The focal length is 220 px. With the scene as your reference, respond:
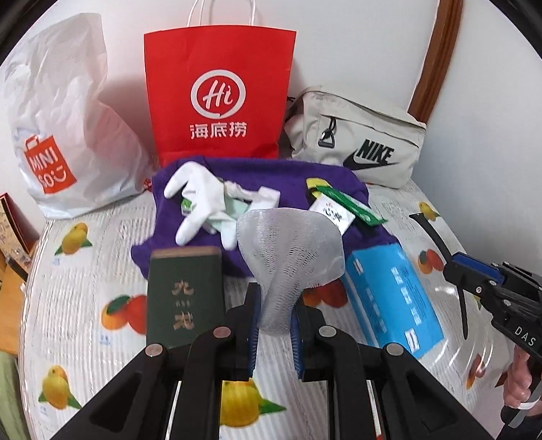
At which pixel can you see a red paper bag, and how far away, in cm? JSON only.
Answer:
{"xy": [219, 95], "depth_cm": 29.8}

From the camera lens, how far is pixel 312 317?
0.085 meters

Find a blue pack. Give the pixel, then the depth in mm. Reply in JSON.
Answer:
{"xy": [395, 296], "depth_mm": 215}

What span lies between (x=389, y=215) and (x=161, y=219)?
407mm

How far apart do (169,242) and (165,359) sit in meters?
0.219

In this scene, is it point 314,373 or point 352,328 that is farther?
point 352,328

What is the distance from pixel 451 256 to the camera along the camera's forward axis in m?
0.150

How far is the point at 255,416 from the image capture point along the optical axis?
16.0 cm

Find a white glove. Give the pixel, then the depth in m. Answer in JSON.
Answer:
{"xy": [201, 203], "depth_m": 0.274}

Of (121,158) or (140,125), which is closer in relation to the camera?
(121,158)

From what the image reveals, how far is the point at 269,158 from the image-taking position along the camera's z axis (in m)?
0.401

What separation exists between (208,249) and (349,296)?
0.623ft

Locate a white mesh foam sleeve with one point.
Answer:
(291, 246)

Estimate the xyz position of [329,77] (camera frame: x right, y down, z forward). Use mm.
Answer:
(139, -346, 439)

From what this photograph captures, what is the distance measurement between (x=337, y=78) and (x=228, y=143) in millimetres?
327

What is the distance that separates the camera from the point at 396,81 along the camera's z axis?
18.68 inches

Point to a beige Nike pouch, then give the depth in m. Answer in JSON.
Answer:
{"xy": [359, 138], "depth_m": 0.396}

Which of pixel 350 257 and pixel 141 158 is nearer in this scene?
pixel 350 257

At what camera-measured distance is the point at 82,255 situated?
247 mm

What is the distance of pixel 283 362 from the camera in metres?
0.207

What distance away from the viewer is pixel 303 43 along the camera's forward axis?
0.363 meters

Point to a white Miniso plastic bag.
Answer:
[60,127]

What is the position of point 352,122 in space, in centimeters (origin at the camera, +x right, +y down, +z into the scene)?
(15.9, -19.4, 38.7)
